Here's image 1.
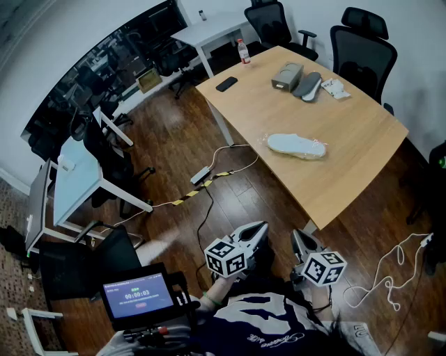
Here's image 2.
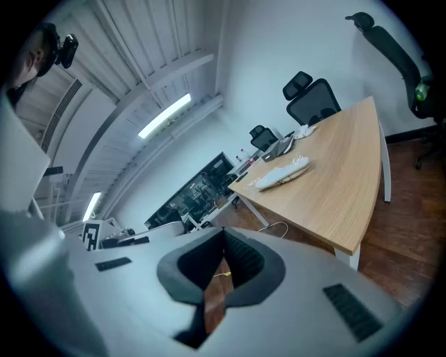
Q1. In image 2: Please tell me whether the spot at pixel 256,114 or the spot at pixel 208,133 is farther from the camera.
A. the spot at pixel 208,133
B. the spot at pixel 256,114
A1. A

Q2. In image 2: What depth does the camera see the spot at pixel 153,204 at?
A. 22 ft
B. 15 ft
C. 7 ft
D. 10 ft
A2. D

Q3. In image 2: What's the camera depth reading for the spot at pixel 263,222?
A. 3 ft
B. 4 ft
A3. B

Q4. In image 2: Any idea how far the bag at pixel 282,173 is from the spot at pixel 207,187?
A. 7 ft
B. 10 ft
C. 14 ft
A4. B

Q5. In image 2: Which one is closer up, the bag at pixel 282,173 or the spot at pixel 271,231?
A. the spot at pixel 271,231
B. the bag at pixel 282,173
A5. B

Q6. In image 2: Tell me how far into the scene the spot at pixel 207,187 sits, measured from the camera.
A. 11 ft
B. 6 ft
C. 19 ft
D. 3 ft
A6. A

